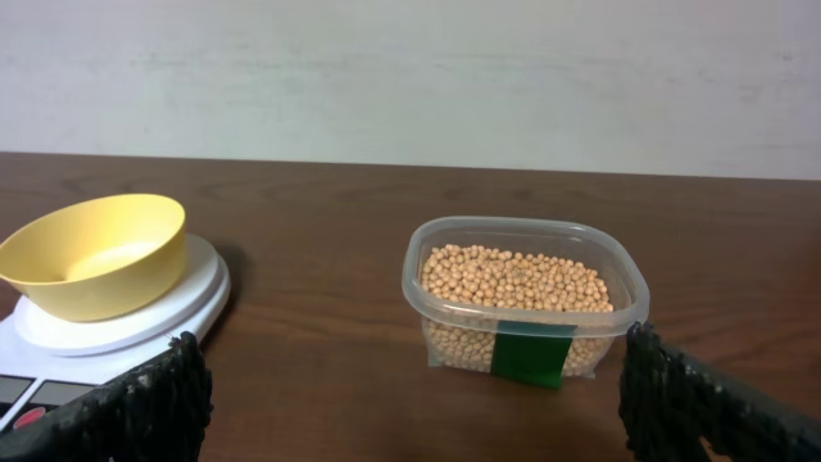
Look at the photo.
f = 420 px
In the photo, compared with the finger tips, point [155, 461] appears lower.
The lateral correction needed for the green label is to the right.
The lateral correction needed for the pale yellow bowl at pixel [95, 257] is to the left.
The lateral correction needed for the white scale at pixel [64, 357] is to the left.
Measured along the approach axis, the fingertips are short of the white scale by 14.8 centimeters.
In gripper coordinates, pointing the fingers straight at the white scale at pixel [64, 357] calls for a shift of 23.7 centimeters left and 12.7 centimeters down.
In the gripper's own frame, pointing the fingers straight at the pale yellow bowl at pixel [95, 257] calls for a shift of 25.6 centimeters left and 9.0 centimeters down.
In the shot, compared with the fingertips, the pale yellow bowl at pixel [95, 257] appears higher.
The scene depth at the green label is 27.0 centimeters.
